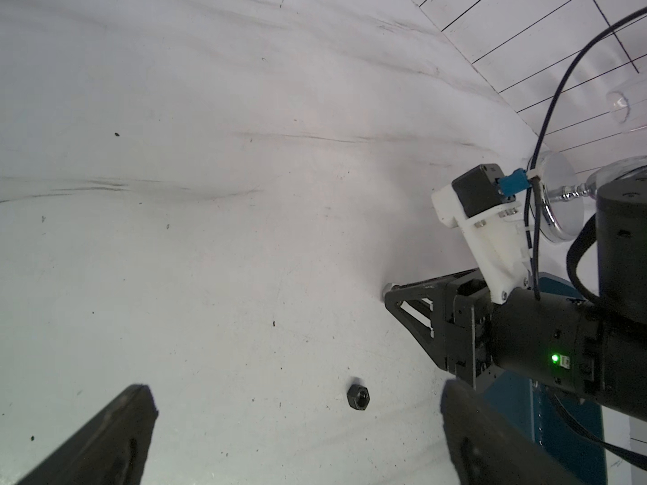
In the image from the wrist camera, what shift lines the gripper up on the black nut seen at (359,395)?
Right 0.070 m; down 0.172 m
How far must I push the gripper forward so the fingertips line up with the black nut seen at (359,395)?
0.119 m
